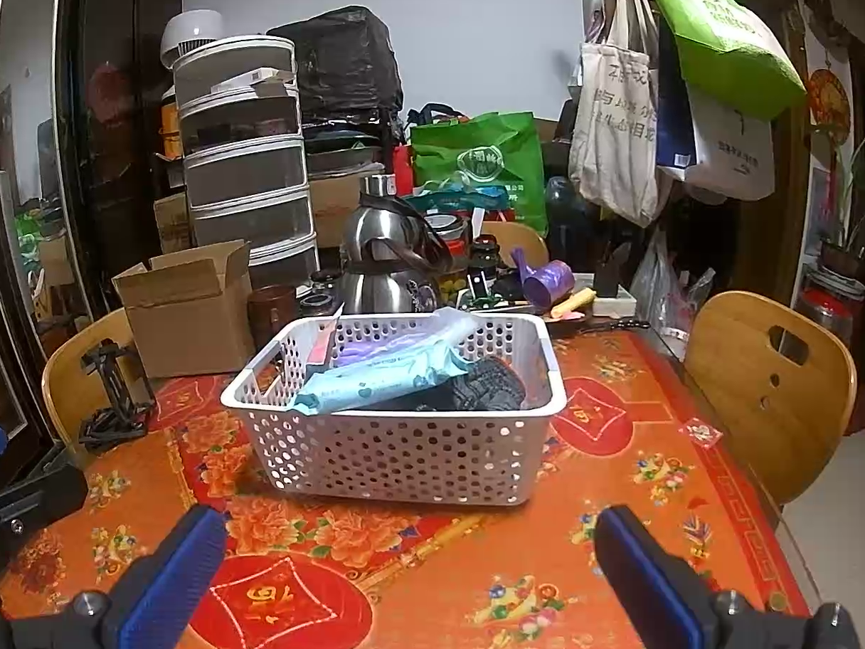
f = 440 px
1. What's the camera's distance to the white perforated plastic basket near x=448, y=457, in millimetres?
359 millimetres
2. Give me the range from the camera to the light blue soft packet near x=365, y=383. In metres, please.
0.343 metres
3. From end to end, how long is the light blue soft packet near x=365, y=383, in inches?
5.6 inches
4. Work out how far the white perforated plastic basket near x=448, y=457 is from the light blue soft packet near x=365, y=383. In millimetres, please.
92 millimetres
